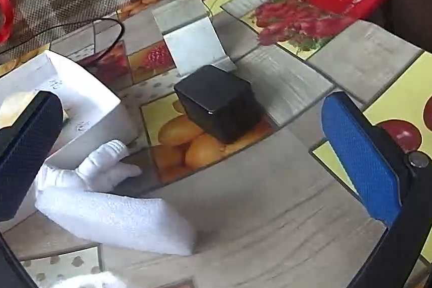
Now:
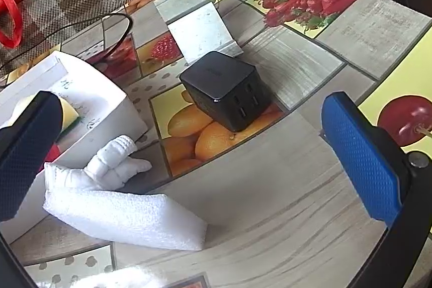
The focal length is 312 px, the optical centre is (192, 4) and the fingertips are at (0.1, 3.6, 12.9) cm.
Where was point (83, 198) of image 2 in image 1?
[76, 198]
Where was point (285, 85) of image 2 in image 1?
[276, 102]
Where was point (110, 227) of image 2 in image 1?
[102, 228]
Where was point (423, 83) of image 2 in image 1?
[408, 109]
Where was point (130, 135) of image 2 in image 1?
[122, 140]
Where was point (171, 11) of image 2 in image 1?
[169, 22]
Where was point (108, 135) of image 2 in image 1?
[101, 139]
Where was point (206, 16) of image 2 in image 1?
[202, 30]
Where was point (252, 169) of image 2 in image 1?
[241, 180]
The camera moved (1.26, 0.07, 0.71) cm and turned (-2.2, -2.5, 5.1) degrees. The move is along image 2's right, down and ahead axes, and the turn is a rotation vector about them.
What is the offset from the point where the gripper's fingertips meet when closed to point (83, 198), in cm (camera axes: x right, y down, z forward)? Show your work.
Same point in image 1: (76, 198)
Lens distortion: too large to triangulate
Depth by eye ≈ 14.3 cm
Right of the camera ≈ -6.2 cm
Down from the camera ≈ 11.0 cm
Offset = (right, down, depth) - fingertips = (-6.2, 11.0, 14.3) - (0.1, 3.6, 12.9) = (-6.3, 7.4, 1.4) cm
Would closing now pinch that exact spot? no
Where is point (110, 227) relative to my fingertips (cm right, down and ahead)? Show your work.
Same point in image 1: (102, 228)
Lens distortion: too large to triangulate
Depth by eye ≈ 12.8 cm
Right of the camera ≈ -4.3 cm
Down from the camera ≈ 11.7 cm
Offset = (right, down, depth) - fingertips = (-4.3, 11.7, 12.8) - (0.1, 3.6, 12.9) = (-4.4, 8.1, -0.1) cm
Would closing now pinch that exact spot? no
